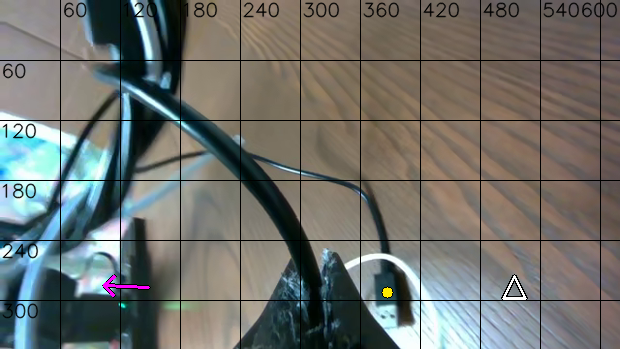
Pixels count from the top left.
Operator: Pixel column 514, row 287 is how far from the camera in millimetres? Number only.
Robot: 160
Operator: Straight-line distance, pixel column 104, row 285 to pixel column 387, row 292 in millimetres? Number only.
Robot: 495
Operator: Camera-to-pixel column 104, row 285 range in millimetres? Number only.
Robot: 501
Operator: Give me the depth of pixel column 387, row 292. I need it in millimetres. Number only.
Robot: 199
